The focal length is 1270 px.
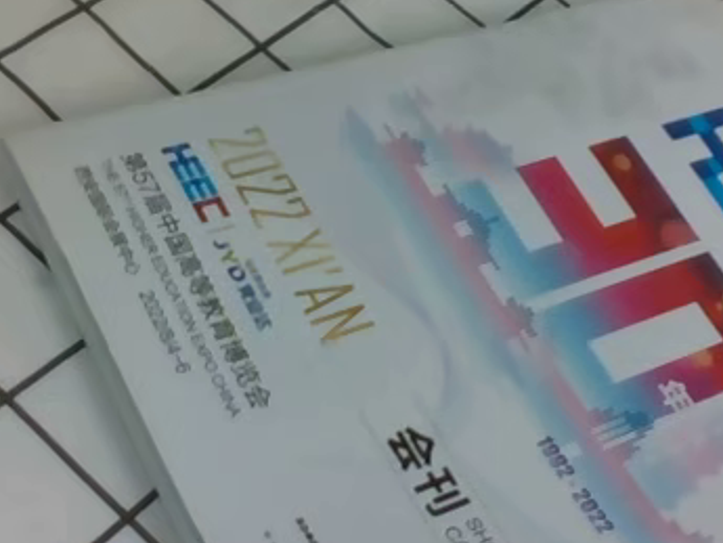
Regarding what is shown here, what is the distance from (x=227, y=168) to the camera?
397mm

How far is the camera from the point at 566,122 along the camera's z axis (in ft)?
1.492

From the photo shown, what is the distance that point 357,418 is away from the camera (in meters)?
0.361

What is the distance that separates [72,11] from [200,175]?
0.085m

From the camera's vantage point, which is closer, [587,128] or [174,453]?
[174,453]

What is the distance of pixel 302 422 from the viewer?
1.162 ft

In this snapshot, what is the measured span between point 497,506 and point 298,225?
10.5 centimetres

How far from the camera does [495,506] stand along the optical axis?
35.7cm

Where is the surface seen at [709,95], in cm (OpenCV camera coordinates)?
(12.8, -6.4, 48.4)

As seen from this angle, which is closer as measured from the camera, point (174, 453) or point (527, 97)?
point (174, 453)

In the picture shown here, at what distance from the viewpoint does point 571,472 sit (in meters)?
0.372

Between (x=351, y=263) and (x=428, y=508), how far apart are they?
0.270 feet

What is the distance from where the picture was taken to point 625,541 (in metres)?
0.363

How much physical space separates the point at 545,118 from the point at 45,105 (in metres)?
0.171

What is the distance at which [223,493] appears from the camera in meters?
0.335

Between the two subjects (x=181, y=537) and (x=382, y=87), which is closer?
(x=181, y=537)

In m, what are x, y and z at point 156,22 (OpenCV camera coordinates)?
(-0.070, -0.085, 0.440)

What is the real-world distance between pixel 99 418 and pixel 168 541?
4.0 cm

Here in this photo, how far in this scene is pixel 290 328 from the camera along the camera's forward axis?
0.371m

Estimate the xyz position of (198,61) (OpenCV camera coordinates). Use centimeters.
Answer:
(-5.6, -7.1, 43.6)

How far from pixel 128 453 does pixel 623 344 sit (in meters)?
0.160
